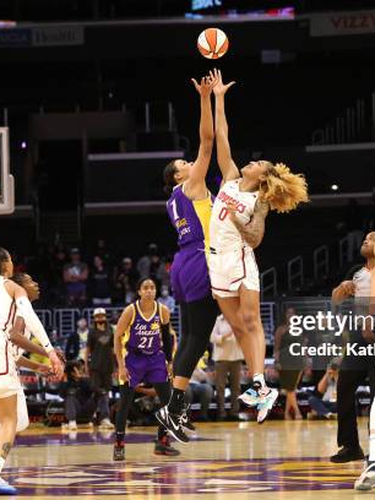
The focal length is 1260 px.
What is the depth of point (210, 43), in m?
10.211
